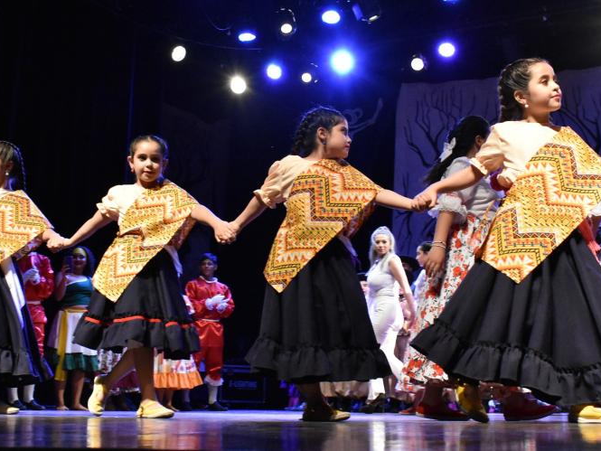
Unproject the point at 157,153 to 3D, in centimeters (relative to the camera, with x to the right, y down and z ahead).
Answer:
(-74, -37, 448)

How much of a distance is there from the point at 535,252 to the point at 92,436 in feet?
5.71

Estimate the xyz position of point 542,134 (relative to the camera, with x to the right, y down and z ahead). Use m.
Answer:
(0.96, -0.36, 3.44)

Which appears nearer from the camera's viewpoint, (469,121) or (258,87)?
(469,121)

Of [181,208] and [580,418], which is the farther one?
[181,208]

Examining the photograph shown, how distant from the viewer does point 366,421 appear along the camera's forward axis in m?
3.89

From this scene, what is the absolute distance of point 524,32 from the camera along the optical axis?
9.11m

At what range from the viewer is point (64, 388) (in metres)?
7.88

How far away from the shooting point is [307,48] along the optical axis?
9695 mm

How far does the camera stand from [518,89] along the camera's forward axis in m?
3.58

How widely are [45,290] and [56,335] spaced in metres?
0.50

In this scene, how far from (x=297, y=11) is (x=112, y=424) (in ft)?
22.3

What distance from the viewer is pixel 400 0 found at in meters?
9.18

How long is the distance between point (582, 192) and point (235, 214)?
25.3 ft

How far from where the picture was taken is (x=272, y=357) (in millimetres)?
3660

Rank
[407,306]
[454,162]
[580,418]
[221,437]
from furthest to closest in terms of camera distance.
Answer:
[407,306] → [454,162] → [580,418] → [221,437]

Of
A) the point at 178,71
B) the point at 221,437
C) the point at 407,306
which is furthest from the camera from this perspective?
the point at 178,71

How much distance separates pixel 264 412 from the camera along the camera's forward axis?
24.1ft

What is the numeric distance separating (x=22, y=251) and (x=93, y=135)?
3.90m

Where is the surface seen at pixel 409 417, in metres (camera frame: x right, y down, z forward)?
(0.67, 1.17, 5.29)

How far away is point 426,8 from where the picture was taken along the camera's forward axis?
9145mm

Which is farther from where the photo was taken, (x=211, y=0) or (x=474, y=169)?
(x=211, y=0)

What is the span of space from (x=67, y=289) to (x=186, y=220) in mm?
3838
